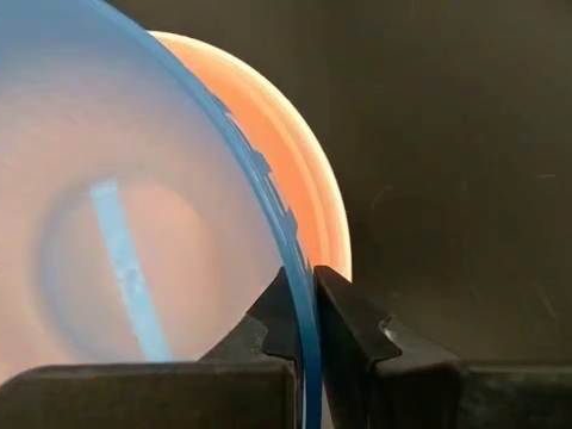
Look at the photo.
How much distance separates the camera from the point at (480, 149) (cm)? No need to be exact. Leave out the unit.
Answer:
20
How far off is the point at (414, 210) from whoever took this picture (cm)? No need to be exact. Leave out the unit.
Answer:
20
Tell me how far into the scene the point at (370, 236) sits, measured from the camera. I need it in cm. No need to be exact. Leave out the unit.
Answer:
20
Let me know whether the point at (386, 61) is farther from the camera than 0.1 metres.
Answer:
yes
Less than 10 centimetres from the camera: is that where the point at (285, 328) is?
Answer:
yes
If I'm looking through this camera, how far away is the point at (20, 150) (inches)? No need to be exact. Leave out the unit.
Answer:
6
